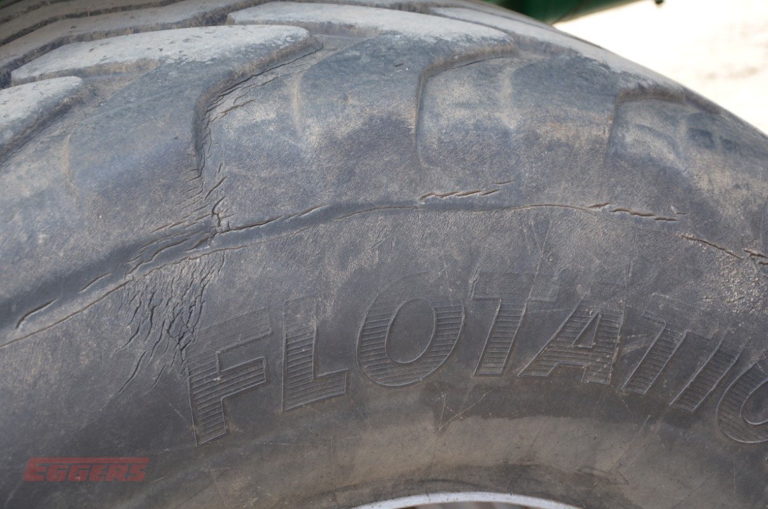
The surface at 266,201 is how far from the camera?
831 mm.
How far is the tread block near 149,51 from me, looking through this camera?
896 mm.
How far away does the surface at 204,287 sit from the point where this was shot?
816 mm.
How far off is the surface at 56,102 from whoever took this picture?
848 mm.
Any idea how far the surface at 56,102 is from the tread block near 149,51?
91 mm.
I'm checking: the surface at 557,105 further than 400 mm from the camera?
Yes.
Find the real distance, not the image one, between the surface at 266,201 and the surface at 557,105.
250 mm.
